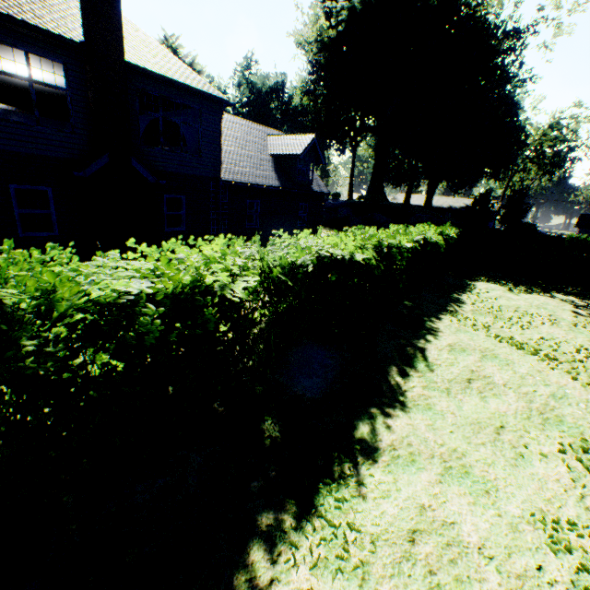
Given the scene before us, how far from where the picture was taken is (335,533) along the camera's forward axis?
3295 mm

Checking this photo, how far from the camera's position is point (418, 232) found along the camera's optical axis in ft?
36.5

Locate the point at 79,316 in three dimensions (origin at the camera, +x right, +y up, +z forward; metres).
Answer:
(-2.24, -0.23, 3.07)

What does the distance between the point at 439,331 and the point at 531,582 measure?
5.92 meters

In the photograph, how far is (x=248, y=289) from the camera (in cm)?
467

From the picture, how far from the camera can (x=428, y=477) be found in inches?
158

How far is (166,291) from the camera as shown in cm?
317

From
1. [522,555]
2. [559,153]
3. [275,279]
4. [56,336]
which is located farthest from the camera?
[559,153]

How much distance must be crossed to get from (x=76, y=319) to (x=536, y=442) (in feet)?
22.6

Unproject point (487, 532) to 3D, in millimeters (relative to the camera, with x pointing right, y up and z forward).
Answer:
(2177, -2689, 3342)

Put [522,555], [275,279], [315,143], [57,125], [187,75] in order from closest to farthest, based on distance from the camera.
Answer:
[522,555] → [275,279] → [187,75] → [315,143] → [57,125]

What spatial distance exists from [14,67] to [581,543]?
20187 mm

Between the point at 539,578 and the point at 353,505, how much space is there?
1879mm

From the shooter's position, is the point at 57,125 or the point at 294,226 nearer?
the point at 294,226

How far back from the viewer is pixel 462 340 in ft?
25.8

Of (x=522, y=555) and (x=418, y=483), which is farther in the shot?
(x=418, y=483)

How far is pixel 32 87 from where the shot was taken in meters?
8.93

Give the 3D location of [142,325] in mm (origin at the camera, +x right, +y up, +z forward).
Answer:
(-1548, -313, 2992)

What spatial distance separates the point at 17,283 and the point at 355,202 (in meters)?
37.9

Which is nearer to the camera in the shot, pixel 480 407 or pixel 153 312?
pixel 153 312

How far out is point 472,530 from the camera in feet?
11.0

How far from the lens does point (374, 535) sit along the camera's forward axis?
3.32 m

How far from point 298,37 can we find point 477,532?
51813 mm
